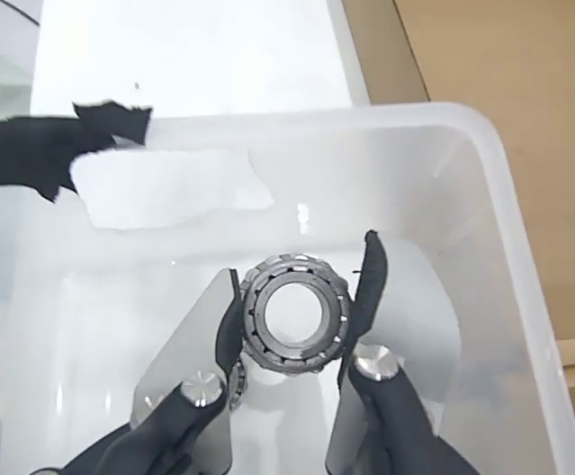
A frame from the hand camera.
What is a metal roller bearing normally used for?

Supporting rotating shafts with reduced friction

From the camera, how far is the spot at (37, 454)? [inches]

Close to 7.3 in.

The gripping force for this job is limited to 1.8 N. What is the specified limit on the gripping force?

1.8 N

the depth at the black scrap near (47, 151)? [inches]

The depth is 5.6 in.

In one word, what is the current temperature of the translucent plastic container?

Unknown

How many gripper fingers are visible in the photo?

There are two gripper fingers visible.

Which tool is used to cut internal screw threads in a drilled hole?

A tap

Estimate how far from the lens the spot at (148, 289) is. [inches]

About 8.5 in from the camera.

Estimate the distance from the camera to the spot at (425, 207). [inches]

About 7.1 in from the camera.

